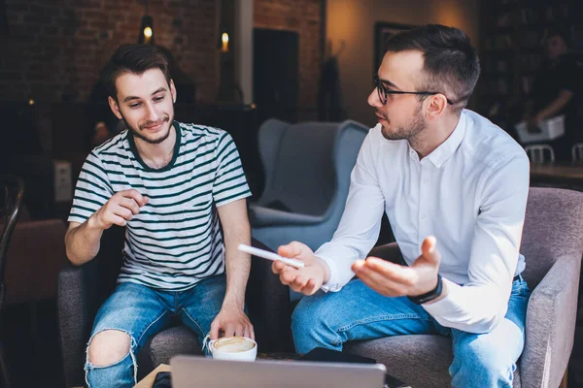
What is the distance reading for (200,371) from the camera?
0.90 metres

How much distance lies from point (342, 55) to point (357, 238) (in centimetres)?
628

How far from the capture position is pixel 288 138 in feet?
12.4

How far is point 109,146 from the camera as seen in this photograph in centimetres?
200

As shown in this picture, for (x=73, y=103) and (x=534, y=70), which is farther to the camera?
(x=534, y=70)

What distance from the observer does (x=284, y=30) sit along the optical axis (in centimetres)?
740

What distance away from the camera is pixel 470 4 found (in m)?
8.98

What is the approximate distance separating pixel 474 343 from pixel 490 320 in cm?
7

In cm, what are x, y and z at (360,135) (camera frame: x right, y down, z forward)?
(36, -31, 325)

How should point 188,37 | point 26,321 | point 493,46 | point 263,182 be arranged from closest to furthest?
point 26,321
point 263,182
point 188,37
point 493,46

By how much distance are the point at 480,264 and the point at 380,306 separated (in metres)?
0.38

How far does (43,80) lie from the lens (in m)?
6.08

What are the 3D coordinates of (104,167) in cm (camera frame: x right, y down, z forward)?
(-60, -9, 196)

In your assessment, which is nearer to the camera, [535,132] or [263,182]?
[263,182]

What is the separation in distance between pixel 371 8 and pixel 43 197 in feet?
16.8

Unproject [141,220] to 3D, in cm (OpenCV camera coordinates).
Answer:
(-48, 9, 195)

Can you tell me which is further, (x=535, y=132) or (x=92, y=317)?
(x=535, y=132)

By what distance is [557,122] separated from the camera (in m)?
5.16

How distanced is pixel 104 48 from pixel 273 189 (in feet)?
11.7

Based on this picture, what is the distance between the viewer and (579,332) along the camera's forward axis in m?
2.91

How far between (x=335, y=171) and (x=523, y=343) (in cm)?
170

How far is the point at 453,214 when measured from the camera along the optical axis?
1.72 metres

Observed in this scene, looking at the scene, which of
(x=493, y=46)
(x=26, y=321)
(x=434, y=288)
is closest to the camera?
(x=434, y=288)
